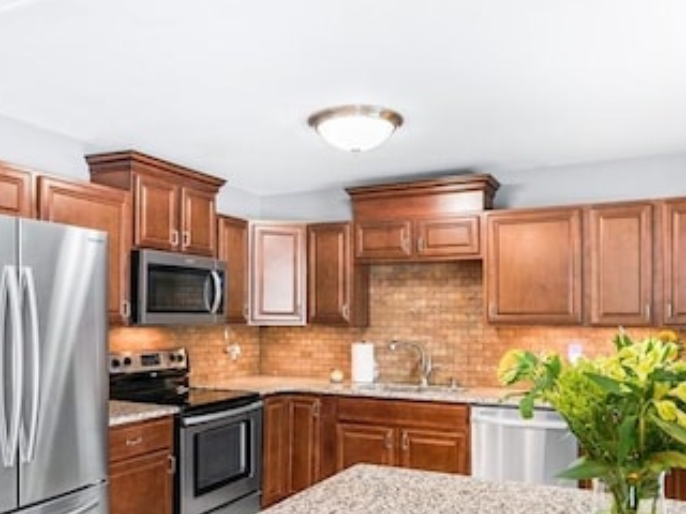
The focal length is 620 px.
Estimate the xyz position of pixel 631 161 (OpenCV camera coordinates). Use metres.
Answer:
(1.84, -0.58, 4.14)

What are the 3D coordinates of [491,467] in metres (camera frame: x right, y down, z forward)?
(0.89, 1.28, 3.62)

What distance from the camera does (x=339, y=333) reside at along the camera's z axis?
4930 mm

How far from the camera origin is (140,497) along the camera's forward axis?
10.1 ft

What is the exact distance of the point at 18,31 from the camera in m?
2.35

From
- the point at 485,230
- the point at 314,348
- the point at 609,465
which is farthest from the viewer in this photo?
the point at 314,348

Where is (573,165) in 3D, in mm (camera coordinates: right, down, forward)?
(1530, -579, 4292)

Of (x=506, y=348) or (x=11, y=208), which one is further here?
(x=506, y=348)

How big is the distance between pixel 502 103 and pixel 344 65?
2.97 feet

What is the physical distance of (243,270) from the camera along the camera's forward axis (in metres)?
4.66

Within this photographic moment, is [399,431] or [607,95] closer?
[607,95]

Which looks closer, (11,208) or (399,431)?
(11,208)

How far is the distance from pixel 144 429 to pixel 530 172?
120 inches

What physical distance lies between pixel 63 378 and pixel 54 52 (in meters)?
1.28

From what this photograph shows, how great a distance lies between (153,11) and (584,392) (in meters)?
1.89

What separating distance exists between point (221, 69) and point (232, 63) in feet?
0.28

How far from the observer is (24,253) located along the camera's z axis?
2326 millimetres

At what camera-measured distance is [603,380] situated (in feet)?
3.33

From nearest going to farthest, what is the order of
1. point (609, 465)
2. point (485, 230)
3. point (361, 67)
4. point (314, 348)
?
point (609, 465) < point (361, 67) < point (485, 230) < point (314, 348)

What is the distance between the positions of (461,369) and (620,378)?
11.5 feet

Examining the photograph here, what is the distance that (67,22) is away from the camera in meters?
2.29

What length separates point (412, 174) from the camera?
4511mm

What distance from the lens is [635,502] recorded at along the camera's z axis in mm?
1059
